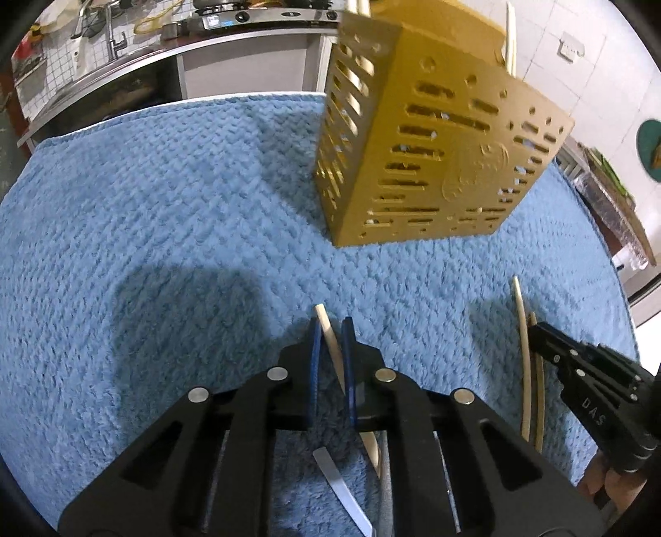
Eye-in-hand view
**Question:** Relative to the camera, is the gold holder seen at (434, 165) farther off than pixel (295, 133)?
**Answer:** no

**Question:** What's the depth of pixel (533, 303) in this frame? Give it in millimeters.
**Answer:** 167 millimeters

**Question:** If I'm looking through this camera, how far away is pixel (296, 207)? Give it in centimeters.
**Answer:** 17.4 centimeters

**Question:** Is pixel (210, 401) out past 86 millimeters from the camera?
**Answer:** no

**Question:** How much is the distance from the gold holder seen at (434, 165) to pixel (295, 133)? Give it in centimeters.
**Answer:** 15.8 centimeters

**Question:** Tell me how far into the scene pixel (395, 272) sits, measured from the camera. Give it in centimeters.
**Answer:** 15.9 centimeters

